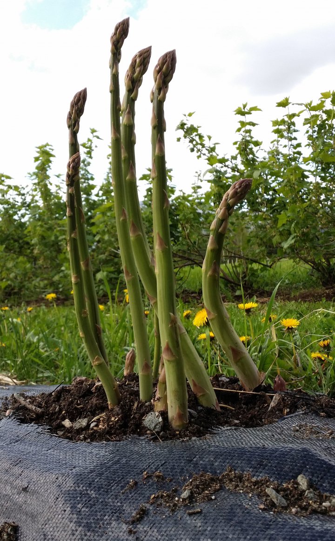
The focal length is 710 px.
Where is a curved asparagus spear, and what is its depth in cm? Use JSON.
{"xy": [123, 218], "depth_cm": 45.6}
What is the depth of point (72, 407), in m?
0.489
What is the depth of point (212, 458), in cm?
42.6
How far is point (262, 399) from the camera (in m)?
0.474
